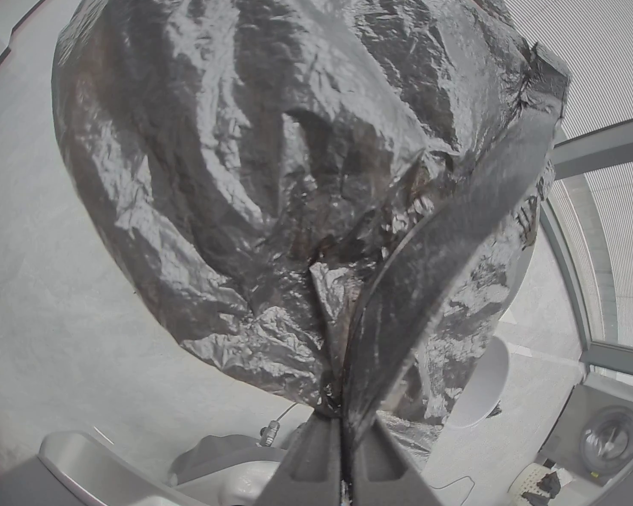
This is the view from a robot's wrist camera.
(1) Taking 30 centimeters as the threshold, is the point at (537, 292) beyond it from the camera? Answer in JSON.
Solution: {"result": true}
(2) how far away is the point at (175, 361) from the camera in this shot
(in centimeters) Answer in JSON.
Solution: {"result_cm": 41.7}
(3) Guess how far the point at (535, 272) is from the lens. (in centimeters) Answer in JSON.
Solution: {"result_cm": 61.5}
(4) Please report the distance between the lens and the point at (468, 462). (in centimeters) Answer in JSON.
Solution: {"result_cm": 52.2}
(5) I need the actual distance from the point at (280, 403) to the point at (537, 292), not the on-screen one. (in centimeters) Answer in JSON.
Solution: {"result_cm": 100.1}
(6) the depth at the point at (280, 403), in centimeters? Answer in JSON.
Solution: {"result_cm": 45.1}
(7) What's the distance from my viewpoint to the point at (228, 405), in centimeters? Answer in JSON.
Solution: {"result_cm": 42.8}
